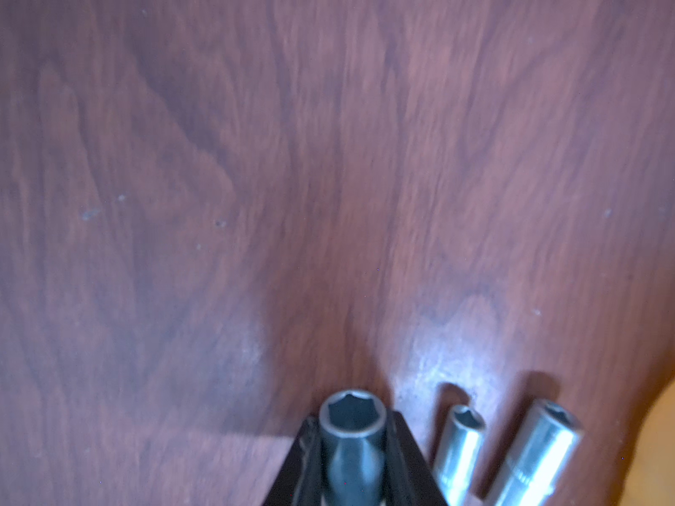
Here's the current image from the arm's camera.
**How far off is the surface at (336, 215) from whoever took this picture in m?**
Somewhere near 0.082 m.

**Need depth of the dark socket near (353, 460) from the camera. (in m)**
Estimated at 0.076 m.

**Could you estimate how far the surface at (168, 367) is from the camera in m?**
Its depth is about 0.093 m.

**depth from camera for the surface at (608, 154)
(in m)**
I'd estimate 0.077 m.

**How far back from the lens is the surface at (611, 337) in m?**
About 0.089 m.

